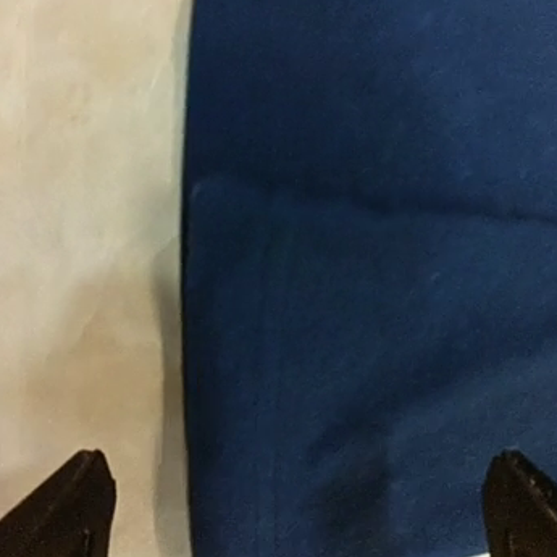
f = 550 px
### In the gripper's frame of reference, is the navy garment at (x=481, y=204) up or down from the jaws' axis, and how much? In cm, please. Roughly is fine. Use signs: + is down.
-2

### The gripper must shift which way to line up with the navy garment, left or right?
right

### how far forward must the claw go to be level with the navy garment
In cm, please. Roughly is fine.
8

